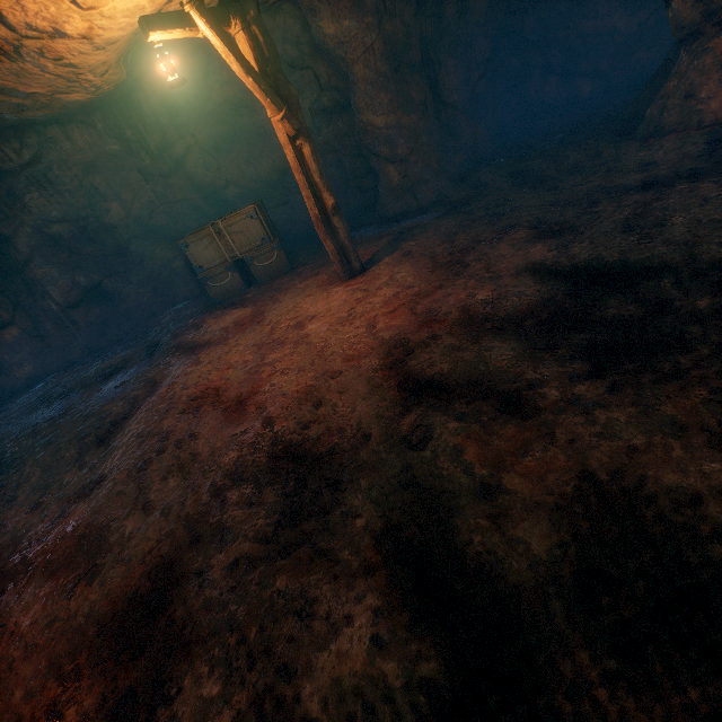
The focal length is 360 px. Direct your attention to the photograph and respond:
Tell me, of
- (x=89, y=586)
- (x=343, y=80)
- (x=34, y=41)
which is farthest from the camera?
(x=343, y=80)

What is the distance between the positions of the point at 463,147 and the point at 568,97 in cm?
632

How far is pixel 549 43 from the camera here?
12.8 metres

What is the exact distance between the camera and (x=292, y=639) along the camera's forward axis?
2.11 meters

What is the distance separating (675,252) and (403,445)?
342 cm

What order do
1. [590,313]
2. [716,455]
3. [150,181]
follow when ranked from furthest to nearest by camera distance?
1. [150,181]
2. [590,313]
3. [716,455]

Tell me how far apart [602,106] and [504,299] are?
10872 mm

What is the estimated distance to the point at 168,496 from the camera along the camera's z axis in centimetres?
357

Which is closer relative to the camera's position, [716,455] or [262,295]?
[716,455]

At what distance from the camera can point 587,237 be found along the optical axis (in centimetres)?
461

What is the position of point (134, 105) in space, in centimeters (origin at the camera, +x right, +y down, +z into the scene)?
(-590, -666, 941)

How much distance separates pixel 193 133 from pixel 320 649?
1303 centimetres

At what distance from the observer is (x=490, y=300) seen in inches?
175

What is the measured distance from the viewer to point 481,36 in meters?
11.6

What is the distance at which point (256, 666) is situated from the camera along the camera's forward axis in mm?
2066

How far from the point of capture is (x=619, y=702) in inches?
58.3

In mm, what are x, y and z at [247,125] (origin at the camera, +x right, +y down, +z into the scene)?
(-3403, -7060, 10836)

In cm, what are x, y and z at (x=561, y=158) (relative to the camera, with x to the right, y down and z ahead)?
(430, -435, 775)

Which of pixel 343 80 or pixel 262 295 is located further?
pixel 343 80

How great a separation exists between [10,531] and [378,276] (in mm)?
6064

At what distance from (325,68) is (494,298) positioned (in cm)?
862

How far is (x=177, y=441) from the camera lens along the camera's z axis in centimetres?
427

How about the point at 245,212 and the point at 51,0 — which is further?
the point at 245,212
